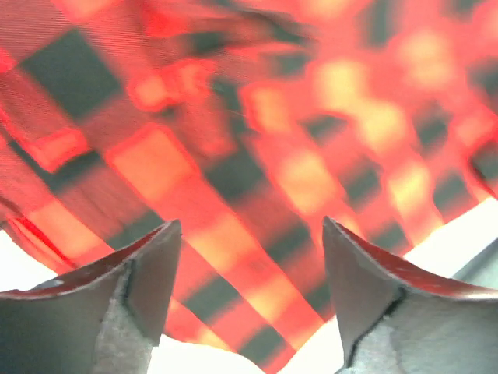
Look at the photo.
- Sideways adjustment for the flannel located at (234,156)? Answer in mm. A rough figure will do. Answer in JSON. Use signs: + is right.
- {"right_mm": -12}
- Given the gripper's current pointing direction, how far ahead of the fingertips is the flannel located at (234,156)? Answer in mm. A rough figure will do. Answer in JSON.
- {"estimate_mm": 75}
